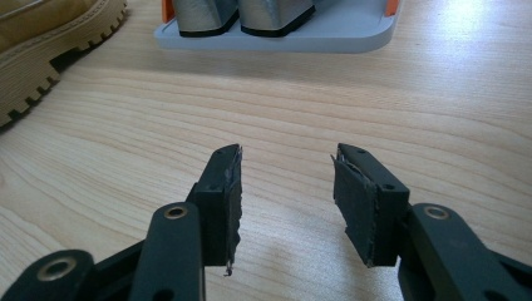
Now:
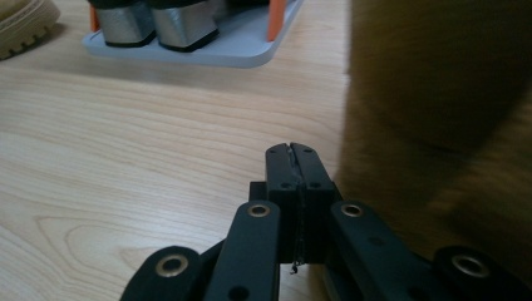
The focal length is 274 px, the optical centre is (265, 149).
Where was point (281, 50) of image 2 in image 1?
[401, 27]
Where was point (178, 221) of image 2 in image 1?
[307, 281]
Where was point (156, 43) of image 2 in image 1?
[237, 28]
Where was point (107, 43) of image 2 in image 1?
[181, 33]
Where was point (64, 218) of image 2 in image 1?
hidden
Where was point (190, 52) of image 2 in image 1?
[282, 36]
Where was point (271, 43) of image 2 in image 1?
[392, 17]
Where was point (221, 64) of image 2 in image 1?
[322, 50]
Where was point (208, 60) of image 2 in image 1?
[305, 46]
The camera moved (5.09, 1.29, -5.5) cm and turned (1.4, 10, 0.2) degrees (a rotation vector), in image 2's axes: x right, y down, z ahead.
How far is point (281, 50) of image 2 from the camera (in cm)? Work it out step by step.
Same point in image 1: (401, 27)
Lens distortion: small
Corrected for the turn = (401, 27) rotated by (-1.4, -10, -0.2) degrees = (344, 42)
Disparity in x = 344 − 281 = 63 px
Pixels from centre = 344 − 265 = 79 px
Depth = (focal length × move right − pixels from centre × move ahead) ÷ disparity = (274 × 5.09 − 79 × (-5.5)) ÷ 63 = (1394.66 − (-434.5)) ÷ 63 = 1829.16 ÷ 63 = 29.0 cm
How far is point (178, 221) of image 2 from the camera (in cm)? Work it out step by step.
Same point in image 1: (307, 281)
Lens distortion: small
Corrected for the turn = (307, 281) rotated by (-1.4, -10, -0.2) degrees = (260, 288)
Disparity in x = 260 − 178 = 82 px
Pixels from centre = 260 − 265 = -5 px
Depth = (focal length × move right − pixels from centre × move ahead) ÷ disparity = (274 × 5.09 − (-5) × (-5.5)) ÷ 82 = (1394.66 − 27.5) ÷ 82 = 1367.16 ÷ 82 = 16.7 cm
